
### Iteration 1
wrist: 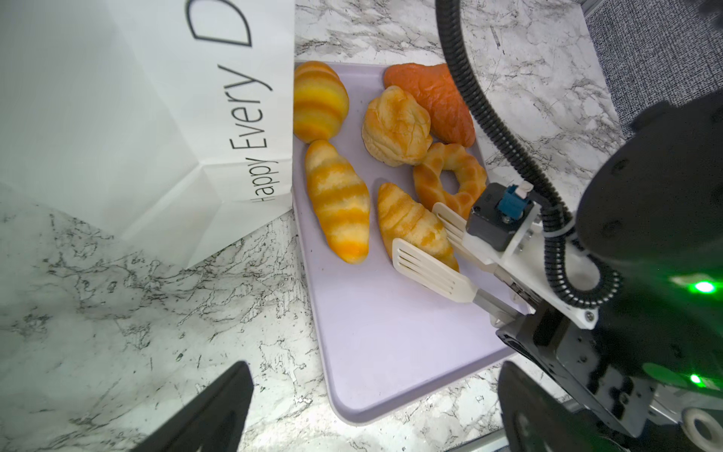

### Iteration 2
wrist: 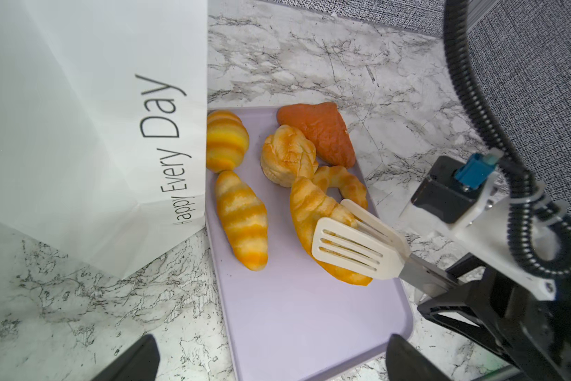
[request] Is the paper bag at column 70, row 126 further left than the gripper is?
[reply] Yes.
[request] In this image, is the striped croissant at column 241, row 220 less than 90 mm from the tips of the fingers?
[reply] No.
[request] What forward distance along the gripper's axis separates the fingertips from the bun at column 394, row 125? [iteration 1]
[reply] 247 mm.
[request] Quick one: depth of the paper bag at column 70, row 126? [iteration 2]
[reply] 101 mm.
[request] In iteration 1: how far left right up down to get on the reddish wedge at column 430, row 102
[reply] 78 mm right, 81 mm up.
